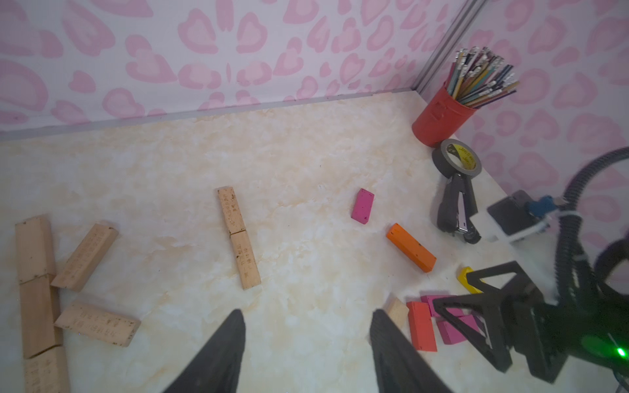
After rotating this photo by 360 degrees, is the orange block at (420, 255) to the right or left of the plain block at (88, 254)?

right

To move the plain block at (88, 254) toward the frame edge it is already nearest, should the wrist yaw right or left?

right

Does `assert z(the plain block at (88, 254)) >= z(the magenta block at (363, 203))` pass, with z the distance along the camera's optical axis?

no

